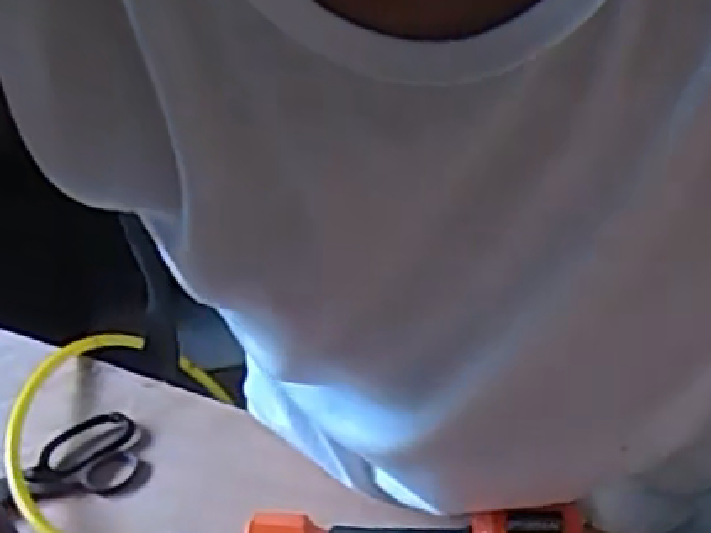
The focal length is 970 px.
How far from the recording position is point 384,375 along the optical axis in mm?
375

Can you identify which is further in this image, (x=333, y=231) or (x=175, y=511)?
(x=175, y=511)

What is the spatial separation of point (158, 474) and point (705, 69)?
0.50 metres

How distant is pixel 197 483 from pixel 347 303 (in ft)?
1.21

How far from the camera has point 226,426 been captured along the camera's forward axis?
2.238 ft

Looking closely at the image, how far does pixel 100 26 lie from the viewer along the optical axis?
24.2cm

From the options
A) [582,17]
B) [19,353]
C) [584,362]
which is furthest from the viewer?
[19,353]

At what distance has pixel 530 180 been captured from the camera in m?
0.27

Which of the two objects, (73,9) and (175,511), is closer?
(73,9)

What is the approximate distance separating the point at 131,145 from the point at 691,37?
14.5 cm

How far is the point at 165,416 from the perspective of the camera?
67.8 centimetres

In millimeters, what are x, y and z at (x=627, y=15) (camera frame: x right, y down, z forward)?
(65, -60, 230)

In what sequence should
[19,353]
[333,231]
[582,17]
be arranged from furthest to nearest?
[19,353] → [333,231] → [582,17]

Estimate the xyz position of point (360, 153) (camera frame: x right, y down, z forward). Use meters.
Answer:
(0.002, -0.030, 0.263)

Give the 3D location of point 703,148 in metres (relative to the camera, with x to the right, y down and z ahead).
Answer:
(0.095, -0.032, 0.256)

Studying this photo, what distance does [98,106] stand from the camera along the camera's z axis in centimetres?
25.6

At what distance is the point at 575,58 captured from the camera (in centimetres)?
23.9

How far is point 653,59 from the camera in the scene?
237mm

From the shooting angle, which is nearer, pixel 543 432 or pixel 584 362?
pixel 584 362

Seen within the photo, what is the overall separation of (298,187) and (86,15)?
0.07 meters

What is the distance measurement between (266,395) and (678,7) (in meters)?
0.44

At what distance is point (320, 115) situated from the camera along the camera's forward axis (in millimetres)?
252

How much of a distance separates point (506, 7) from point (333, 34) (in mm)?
42
